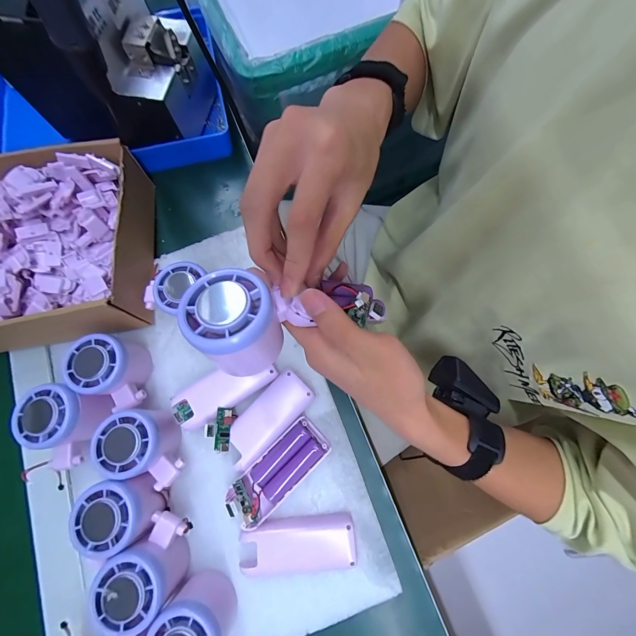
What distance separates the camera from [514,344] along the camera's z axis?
0.792ft

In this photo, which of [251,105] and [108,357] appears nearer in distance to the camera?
[108,357]

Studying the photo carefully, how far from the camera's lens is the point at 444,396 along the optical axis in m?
0.28

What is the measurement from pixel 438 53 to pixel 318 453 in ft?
1.26

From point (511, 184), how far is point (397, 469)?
427 mm

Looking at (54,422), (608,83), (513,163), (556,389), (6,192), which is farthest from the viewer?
(6,192)

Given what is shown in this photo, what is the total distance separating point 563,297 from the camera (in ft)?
0.59

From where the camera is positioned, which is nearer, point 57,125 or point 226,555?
point 226,555

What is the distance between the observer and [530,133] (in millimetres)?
185

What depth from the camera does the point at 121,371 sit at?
28.3 cm

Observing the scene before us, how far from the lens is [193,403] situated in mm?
299

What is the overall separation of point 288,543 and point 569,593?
0.74 metres

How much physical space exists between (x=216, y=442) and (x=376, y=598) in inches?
7.93

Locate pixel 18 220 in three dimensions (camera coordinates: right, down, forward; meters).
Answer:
(-0.326, -0.106, 0.330)

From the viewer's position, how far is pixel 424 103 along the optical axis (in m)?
0.33

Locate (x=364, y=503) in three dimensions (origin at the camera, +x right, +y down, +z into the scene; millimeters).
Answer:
(45, 180, 296)

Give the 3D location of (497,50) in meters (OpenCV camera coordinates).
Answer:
(0.128, -0.190, 0.216)

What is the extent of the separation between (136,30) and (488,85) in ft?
1.15

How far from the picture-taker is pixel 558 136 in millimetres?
165

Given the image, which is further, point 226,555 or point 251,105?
point 251,105

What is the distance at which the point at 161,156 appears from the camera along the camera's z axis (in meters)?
0.38

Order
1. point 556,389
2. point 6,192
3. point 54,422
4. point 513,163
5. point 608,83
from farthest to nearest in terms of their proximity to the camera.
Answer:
point 6,192
point 54,422
point 556,389
point 513,163
point 608,83

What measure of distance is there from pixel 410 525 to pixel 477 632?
43.5 centimetres
